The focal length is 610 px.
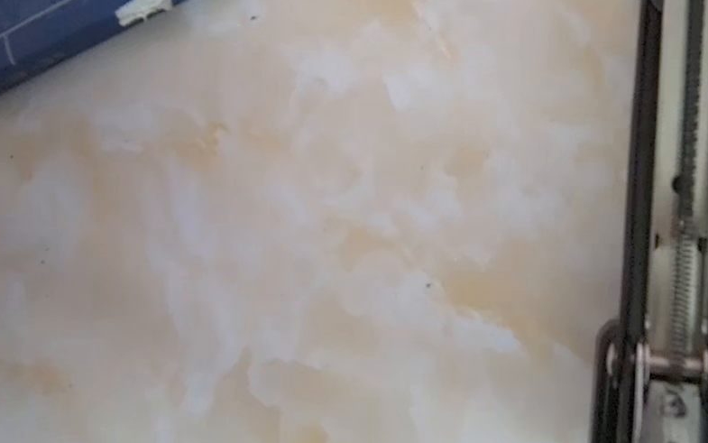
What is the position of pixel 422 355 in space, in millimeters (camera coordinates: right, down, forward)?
(18, 31, 153)

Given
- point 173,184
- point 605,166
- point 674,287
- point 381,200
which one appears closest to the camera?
point 674,287

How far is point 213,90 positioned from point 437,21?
65 mm

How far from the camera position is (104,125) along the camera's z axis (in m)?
0.200

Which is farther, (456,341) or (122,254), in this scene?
(122,254)

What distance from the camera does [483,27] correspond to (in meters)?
0.153

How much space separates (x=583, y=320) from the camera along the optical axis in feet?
0.447

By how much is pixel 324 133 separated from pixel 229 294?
47 mm

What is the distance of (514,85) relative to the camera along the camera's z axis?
148 mm

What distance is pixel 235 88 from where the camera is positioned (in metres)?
0.183

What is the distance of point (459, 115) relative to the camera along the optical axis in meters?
0.154

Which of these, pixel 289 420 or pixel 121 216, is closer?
pixel 289 420

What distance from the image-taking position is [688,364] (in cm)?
10.2

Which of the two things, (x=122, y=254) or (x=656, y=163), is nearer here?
(x=656, y=163)

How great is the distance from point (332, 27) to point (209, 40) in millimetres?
36

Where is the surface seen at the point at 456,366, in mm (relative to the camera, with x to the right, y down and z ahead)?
(26, 33, 149)

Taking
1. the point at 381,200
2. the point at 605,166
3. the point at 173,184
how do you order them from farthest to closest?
the point at 173,184 > the point at 381,200 > the point at 605,166

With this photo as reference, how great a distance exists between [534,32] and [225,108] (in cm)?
8.6

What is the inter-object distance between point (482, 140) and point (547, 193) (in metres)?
0.021

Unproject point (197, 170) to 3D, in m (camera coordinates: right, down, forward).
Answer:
(-0.039, -0.013, 0.185)

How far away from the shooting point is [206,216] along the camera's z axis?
0.183 m

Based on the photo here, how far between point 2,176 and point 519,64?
0.151 meters

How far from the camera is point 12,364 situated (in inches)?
8.06
